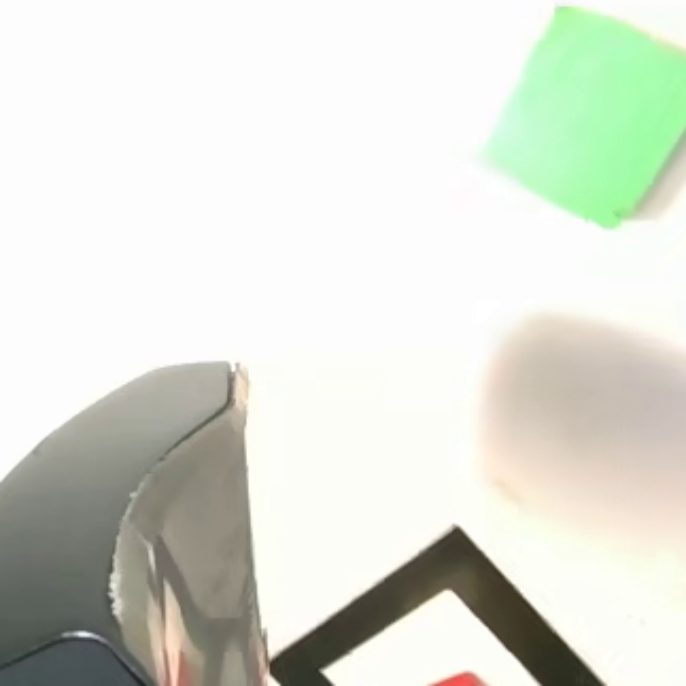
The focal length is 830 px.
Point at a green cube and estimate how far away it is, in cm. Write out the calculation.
Location: (597, 113)
Endpoints: (522, 78), (670, 152)
Apparent size = sqrt((670 - 522)^2 + (152 - 78)^2) = 165 px
Real size: about 3.9 cm
Depth = focal length * real size / apparent size = 830 * 3.9 / 165 = 19.6 cm
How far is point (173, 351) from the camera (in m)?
0.281
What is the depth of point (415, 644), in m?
0.302
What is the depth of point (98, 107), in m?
0.257
